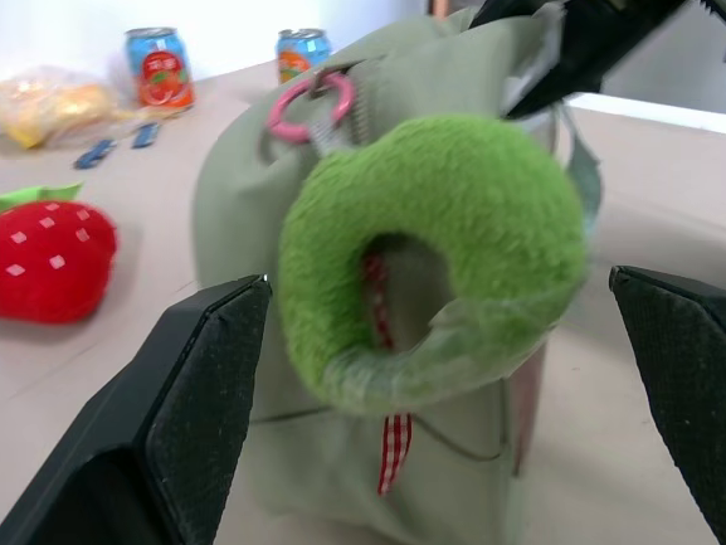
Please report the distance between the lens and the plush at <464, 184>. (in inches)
~3.5 inches

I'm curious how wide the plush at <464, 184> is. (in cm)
~6.7 centimetres

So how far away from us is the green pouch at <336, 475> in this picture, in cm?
~14.6 centimetres

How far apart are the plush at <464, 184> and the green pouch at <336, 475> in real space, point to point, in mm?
~101 millimetres

